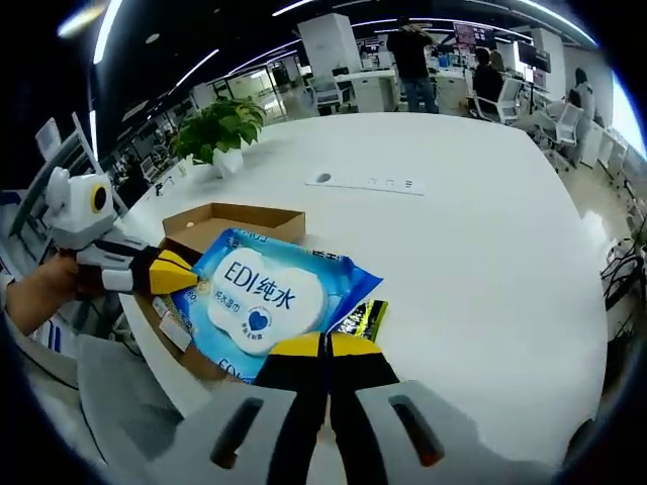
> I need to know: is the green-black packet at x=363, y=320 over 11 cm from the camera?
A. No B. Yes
B
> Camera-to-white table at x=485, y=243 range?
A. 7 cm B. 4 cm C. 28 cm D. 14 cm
C
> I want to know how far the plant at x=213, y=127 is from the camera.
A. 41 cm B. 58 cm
B
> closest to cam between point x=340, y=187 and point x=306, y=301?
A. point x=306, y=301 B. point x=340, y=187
A
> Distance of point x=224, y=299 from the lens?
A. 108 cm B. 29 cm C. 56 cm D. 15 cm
D
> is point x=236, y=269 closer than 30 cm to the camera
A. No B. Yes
B
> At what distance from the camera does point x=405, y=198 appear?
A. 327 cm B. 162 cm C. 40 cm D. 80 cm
C
